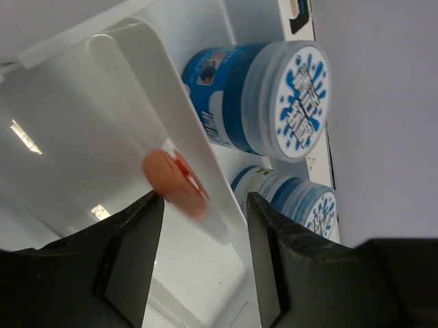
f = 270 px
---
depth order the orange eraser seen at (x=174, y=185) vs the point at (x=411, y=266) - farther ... orange eraser seen at (x=174, y=185)
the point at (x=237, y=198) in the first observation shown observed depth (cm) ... 22.0
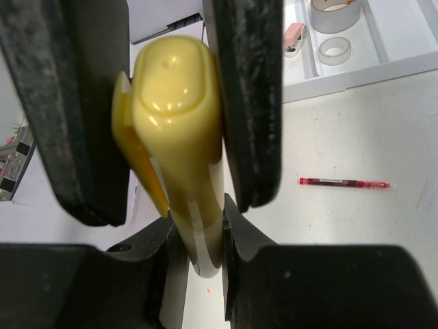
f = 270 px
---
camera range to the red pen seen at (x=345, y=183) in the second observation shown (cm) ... 37.3
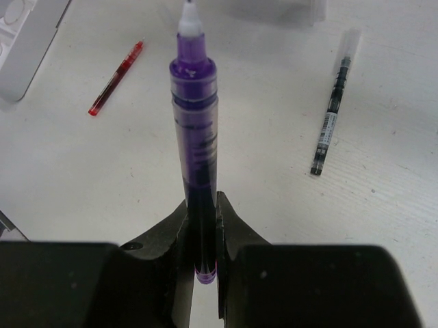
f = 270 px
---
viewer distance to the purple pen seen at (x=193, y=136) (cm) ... 6.5
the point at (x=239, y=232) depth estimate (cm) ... 9.0
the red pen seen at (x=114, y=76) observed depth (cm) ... 34.6
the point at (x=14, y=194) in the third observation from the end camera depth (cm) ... 11.5
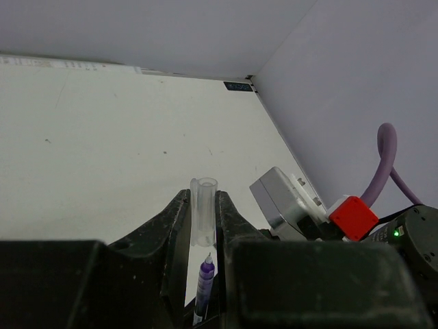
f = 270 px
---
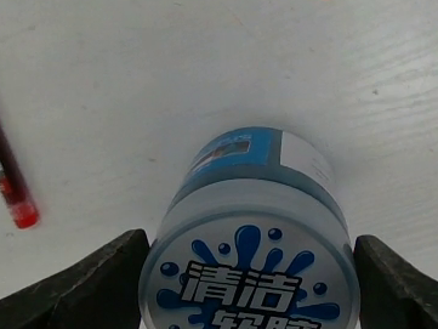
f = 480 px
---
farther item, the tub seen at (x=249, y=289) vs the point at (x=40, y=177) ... point at (x=40, y=177)
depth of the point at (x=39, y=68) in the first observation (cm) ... 11.3
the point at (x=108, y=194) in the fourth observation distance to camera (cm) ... 44.5
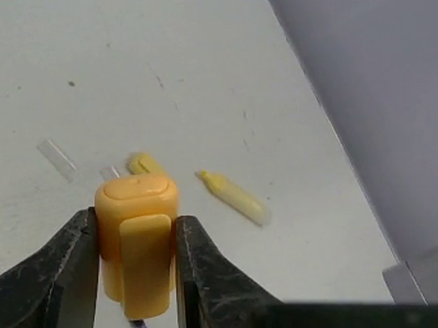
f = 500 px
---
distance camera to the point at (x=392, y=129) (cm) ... 75.9
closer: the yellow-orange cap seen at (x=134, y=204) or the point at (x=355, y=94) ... yellow-orange cap seen at (x=134, y=204)
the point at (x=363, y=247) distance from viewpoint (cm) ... 69.6
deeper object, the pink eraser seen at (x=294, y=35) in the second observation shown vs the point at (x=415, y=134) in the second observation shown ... pink eraser seen at (x=294, y=35) in the second observation shown
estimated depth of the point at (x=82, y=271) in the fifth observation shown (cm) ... 11.0
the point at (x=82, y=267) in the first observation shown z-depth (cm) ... 6.1
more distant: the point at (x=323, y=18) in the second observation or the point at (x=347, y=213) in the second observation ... point at (x=323, y=18) in the second observation
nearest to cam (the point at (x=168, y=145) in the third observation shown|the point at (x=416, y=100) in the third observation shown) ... point at (x=416, y=100) in the third observation shown
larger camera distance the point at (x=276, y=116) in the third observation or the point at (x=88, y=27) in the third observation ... point at (x=88, y=27) in the third observation
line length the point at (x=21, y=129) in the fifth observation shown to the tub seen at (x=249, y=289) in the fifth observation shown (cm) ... 13.0
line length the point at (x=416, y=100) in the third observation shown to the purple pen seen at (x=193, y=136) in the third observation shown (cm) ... 24.4
